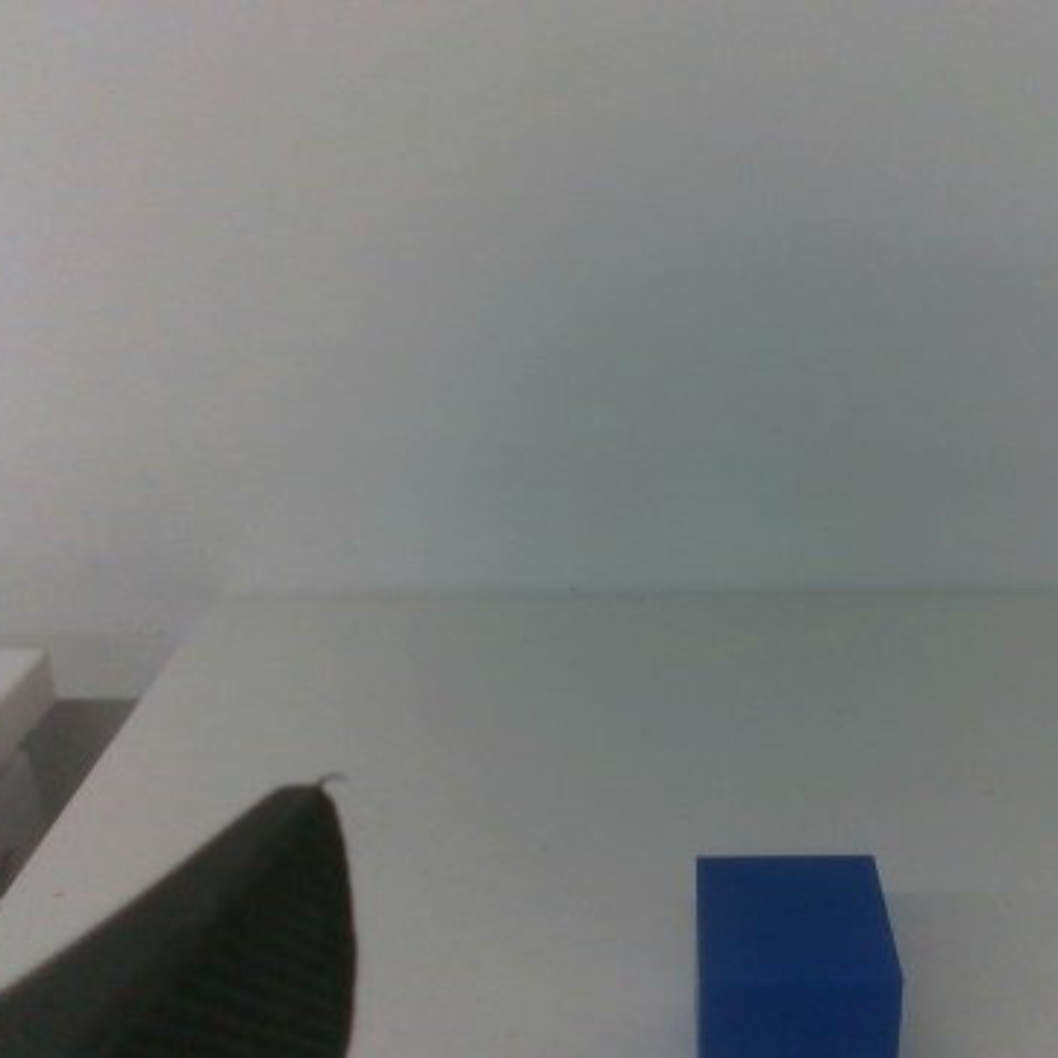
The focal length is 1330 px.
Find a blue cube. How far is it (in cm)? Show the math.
Pixel: (800, 965)
Endpoints: (697, 956), (897, 956)
Size in the image = 897 - 697 = 200 px
Physical size: about 5.0 cm
Depth = focal length * physical size / size in the image = 1330 * 5.0 / 200 = 33.2 cm
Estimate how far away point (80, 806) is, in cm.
48.1
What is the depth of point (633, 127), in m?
0.57
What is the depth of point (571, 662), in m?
0.58
